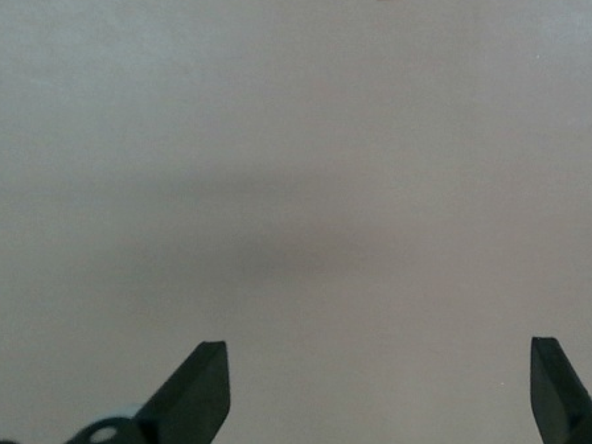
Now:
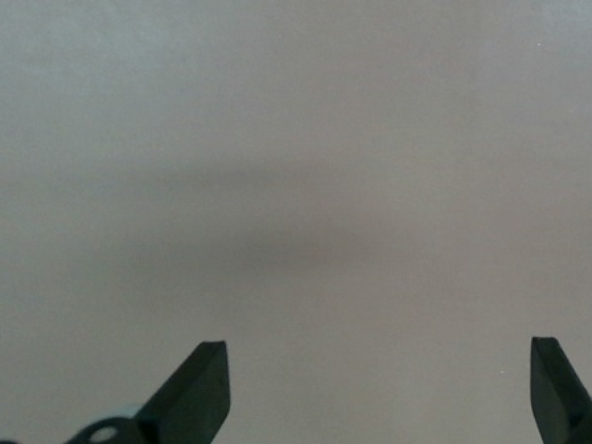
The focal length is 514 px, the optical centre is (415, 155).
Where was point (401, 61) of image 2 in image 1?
[401, 73]
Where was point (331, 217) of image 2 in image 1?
[331, 228]
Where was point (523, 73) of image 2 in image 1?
[523, 85]
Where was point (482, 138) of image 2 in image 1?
[483, 149]
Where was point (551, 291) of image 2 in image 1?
[551, 302]
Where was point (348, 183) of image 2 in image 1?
[349, 193]
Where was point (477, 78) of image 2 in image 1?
[477, 90]
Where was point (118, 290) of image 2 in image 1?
[118, 300]
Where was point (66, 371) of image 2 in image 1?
[66, 383]
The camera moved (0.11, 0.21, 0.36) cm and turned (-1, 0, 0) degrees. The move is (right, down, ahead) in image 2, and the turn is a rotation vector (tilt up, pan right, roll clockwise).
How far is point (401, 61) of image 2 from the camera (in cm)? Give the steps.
Same point in image 1: (401, 73)
Lens distortion: small
Corrected for the turn = (401, 73) rotated by (1, 0, 0) degrees = (401, 64)
Disparity in y = 64 - 61 = 3 px, too small to triangulate
Depth ≈ 54.4 cm
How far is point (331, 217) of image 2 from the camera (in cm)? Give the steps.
Same point in image 1: (331, 228)
Lens distortion: small
Corrected for the turn = (331, 228) rotated by (1, 0, 0) degrees = (331, 219)
Disparity in y = 219 - 217 = 2 px, too small to triangulate
Depth ≈ 57.5 cm
